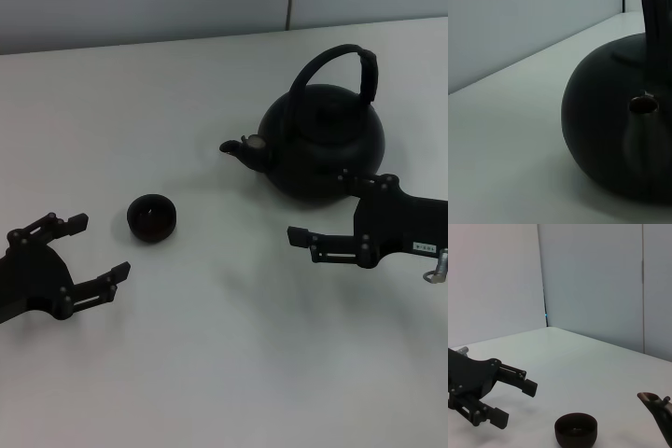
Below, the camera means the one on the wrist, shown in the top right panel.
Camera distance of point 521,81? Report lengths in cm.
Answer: ~62.6 cm
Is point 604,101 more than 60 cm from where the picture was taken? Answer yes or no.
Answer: No
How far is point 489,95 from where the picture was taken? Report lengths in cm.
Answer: ~59.1 cm
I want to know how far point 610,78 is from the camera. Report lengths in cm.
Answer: ~37.5 cm
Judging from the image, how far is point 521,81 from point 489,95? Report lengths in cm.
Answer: ~4.6 cm
